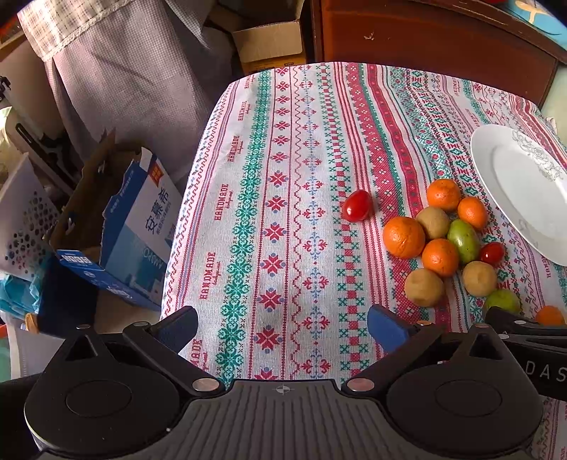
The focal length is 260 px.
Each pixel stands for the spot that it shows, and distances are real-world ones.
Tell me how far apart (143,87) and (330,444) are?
20.51 inches

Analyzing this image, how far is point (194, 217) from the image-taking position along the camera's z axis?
0.23 m

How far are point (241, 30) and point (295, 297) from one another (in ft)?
1.57

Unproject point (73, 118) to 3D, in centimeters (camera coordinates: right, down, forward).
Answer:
(-41.5, -24.7, 35.0)

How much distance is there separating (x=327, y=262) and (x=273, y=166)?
0.11 m

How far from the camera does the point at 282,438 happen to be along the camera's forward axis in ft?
0.14

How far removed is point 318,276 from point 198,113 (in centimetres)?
40.9

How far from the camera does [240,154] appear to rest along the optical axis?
0.26 meters

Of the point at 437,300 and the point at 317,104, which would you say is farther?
the point at 317,104

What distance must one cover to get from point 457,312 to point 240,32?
53.4 centimetres

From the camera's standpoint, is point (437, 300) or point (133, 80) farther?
point (133, 80)

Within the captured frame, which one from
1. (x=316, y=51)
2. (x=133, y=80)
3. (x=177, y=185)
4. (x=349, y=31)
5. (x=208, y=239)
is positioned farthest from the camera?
(x=177, y=185)

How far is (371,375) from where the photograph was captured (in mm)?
64

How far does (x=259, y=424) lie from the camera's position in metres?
0.05

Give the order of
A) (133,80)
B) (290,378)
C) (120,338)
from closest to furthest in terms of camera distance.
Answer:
(120,338), (290,378), (133,80)

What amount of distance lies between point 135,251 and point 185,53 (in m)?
0.35

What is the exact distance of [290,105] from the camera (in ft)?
0.98

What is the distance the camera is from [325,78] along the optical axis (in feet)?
1.01

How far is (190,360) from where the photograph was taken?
0.533 feet

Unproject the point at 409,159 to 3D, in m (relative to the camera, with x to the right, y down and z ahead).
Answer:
(0.125, -0.085, 0.235)

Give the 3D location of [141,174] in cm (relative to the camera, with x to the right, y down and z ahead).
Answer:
(-24.5, -12.0, 39.3)

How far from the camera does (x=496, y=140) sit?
0.23 m

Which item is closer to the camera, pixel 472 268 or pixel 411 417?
pixel 411 417
